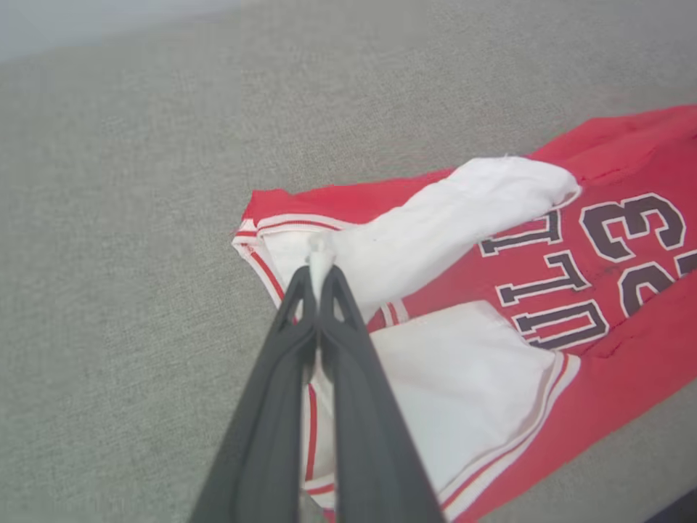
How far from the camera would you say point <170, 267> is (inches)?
Roughly 8.6 inches.
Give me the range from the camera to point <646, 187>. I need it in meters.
About 0.270 meters.
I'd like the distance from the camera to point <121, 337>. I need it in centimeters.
Roughly 20.2 centimeters from the viewpoint.
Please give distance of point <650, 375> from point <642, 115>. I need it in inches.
I'd say 8.5 inches.
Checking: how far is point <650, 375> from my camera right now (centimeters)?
The camera is 22.3 centimeters from point <650, 375>.
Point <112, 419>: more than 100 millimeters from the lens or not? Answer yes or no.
Yes
